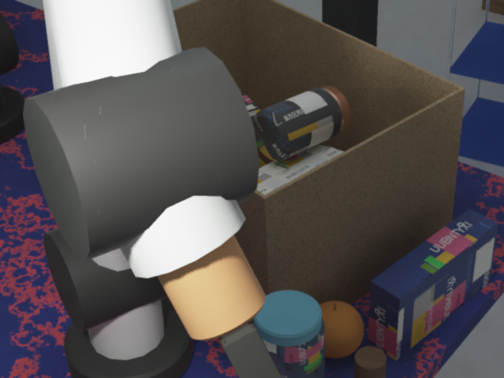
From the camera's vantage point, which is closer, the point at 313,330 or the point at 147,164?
the point at 147,164

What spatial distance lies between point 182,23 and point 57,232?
0.441 metres

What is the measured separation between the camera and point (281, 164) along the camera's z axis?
1.178 m

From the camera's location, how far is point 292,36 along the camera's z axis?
1286 mm

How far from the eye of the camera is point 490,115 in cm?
283.8

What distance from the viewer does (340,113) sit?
1.187m

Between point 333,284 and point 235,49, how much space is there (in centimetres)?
44.5

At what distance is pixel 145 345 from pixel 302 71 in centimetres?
46.6

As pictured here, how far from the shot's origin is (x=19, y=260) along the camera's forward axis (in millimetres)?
1219

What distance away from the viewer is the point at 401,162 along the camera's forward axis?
3.494 feet

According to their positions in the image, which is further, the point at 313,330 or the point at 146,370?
the point at 146,370

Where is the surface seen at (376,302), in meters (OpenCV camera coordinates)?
(0.133, 0.121, 1.031)

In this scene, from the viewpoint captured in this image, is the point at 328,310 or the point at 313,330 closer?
the point at 313,330

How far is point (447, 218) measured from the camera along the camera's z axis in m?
1.188

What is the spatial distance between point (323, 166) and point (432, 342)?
9.97 inches

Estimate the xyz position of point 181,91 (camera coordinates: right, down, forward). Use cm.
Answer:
(-4.3, -5.9, 58.2)

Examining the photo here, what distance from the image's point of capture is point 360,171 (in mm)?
1021
